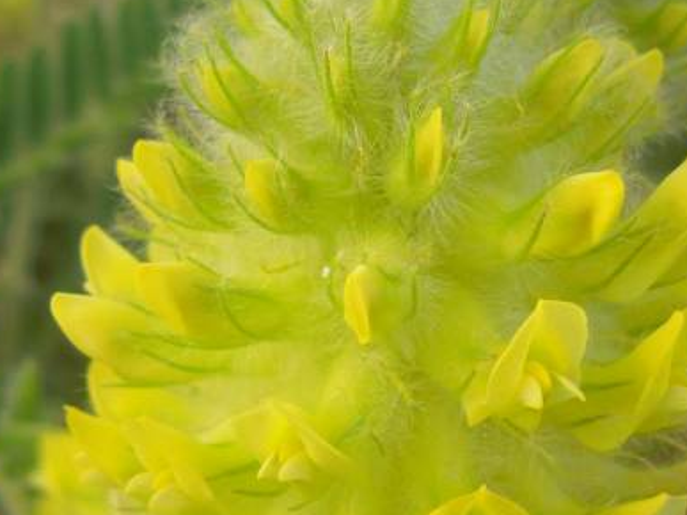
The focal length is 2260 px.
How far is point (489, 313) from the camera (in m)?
0.19
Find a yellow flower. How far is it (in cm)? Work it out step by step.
Location: (531, 368)
Endpoints: (480, 423), (583, 311)
Span in pixels = sqrt((583 - 480)**2 + (423 - 311)**2) = 152 px
Real span ~ 1.2 cm
Distance = focal length * real span / span in pixels = 2260 * 1.2 / 152 = 17.8 cm
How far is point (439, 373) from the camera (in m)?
0.19
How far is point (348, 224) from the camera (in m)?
0.19
